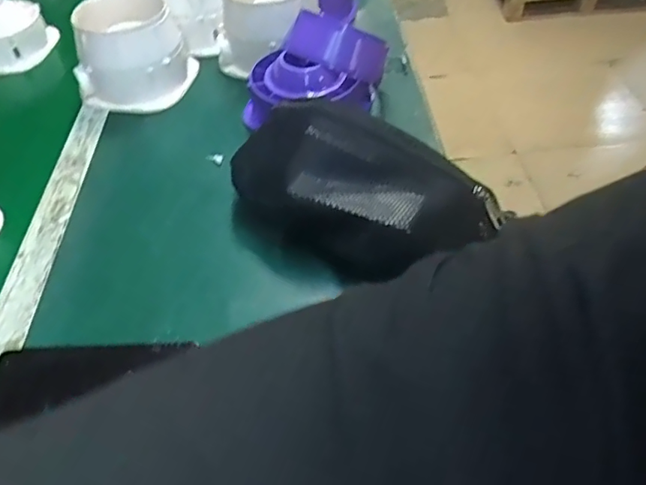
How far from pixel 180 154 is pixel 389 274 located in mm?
310

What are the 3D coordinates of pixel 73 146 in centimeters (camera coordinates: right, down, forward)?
(-29.4, -11.3, 62.5)

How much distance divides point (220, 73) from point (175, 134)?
132mm

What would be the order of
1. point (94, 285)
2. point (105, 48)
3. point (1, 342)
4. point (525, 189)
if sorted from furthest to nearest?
point (525, 189) → point (105, 48) → point (94, 285) → point (1, 342)

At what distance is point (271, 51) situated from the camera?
2.190 feet

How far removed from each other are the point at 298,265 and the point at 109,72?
374 millimetres

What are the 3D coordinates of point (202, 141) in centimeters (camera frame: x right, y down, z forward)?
(-14.2, -11.9, 62.8)

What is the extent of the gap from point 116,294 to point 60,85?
44.3 centimetres

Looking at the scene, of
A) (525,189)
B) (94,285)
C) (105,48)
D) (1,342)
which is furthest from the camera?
(525,189)

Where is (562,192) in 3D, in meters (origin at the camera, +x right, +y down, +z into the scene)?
(0.703, -0.147, 1.564)

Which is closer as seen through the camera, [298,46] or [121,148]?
[298,46]

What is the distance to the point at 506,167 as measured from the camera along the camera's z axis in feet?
5.290

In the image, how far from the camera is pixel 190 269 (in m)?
0.522

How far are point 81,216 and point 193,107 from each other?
21.3cm

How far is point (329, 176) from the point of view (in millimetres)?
479

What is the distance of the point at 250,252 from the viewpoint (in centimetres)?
49.8

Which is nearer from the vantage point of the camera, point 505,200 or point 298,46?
point 298,46

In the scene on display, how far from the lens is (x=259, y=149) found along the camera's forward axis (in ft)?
1.606

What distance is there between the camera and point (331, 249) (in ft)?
1.515

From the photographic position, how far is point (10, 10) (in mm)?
767

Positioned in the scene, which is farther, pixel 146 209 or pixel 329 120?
pixel 146 209

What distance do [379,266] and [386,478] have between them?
0.292 m

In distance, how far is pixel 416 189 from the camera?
45.3cm
